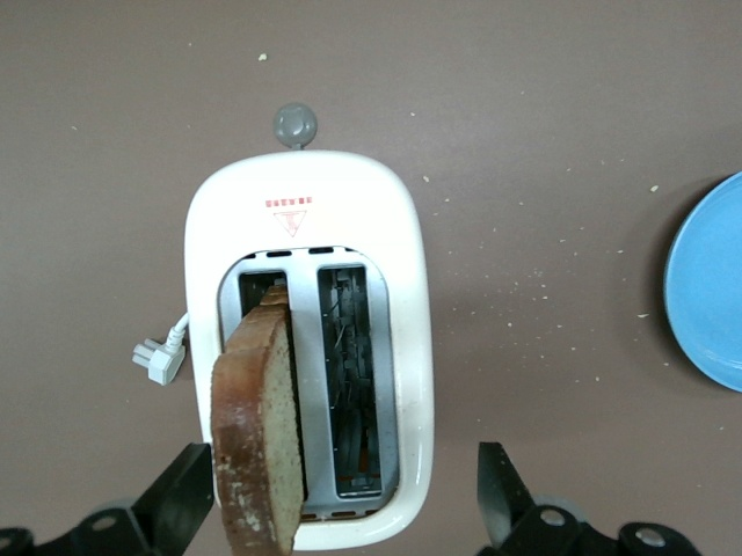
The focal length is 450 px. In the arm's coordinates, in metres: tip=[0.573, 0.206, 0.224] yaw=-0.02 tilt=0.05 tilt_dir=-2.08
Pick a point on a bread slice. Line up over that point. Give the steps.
Bread slice: at (253, 405)
Going straight down, the gripper lands at: (360, 370)
Gap right in the image ~ -0.035 m
Gap up in the image ~ 0.016 m, ignoring height (the point only appears below the landing spot because of the viewpoint)
Image right, in the arm's axes = (cos(yaw), sin(yaw)) = (cos(-0.02), sin(-0.02)) = (1.000, -0.020)
Image up, in the arm's axes = (-sin(yaw), cos(yaw)) = (0.020, 1.000)
Move = gap right * image right + gap up * image up = -0.035 * (1.000, -0.020) + 0.016 * (0.020, 1.000) = (-0.035, 0.017) m
Target = tip + move = (0.573, 0.206) + (-0.035, 0.017) = (0.538, 0.223) m
Distance to move = sqrt((-0.035)**2 + 0.017**2) = 0.039 m
Lined up before the move (within 0.02 m)? 0.039 >= 0.02, so no
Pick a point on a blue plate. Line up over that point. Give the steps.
Blue plate: at (704, 263)
Going straight down, the gripper lands at: (360, 370)
Gap right in the image ~ 0.288 m
Gap up in the image ~ 0.044 m
Image right, in the arm's axes = (cos(yaw), sin(yaw)) = (cos(-0.02), sin(-0.02)) = (1.000, -0.020)
Image up, in the arm's axes = (-sin(yaw), cos(yaw)) = (0.020, 1.000)
Move = gap right * image right + gap up * image up = 0.288 * (1.000, -0.020) + 0.044 * (0.020, 1.000) = (0.289, 0.038) m
Target = tip + move = (0.573, 0.206) + (0.289, 0.038) = (0.862, 0.244) m
Distance to move = sqrt(0.289**2 + 0.038**2) = 0.291 m
Lined up before the move (within 0.02 m)? 0.291 >= 0.02, so no
